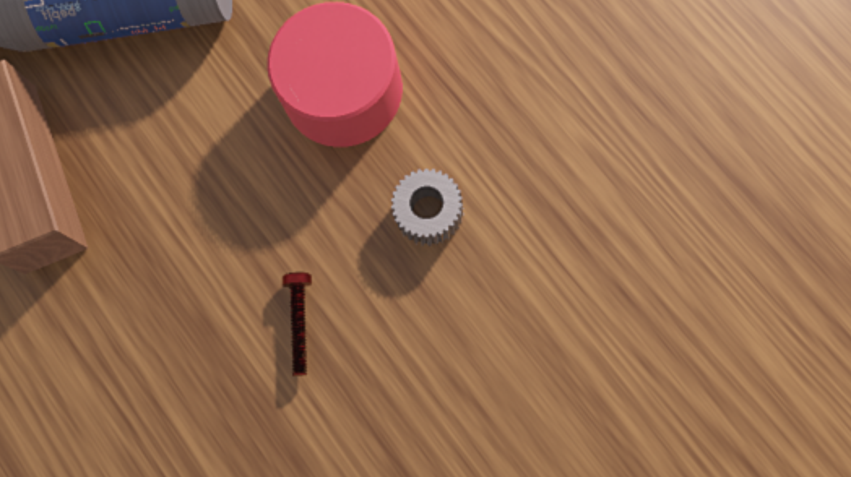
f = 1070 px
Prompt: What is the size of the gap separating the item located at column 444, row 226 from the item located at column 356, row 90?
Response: 1 in

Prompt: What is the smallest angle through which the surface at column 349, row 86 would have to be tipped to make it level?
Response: 0°

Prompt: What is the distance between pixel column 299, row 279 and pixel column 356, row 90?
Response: 3 in

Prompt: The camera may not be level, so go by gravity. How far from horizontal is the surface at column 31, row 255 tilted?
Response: 90°

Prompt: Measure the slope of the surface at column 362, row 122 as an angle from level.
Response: 90°

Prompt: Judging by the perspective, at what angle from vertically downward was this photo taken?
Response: 13°

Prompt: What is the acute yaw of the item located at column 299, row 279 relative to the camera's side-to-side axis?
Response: 86°

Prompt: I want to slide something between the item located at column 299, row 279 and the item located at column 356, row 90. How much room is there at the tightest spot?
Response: 2 in

